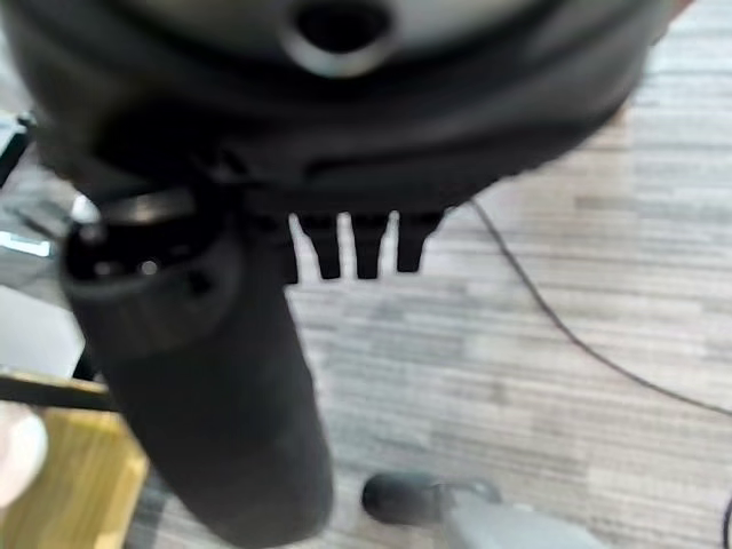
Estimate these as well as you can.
[INFO] camera depth of pixel (321, 512): 12.2 cm
[INFO] depth of pixel (493, 370): 53.2 cm
[INFO] pixel (310, 135)–pixel (493, 370) distance: 54.0 cm
[INFO] pixel (562, 207) depth: 61.7 cm
[INFO] pixel (285, 253) range from camera: 10.2 cm
[INFO] pixel (310, 135) distance to camera: 5.8 cm
[INFO] range to pixel (607, 428): 46.9 cm
[INFO] Distance (pixel (607, 428), pixel (562, 207)): 36.3 cm
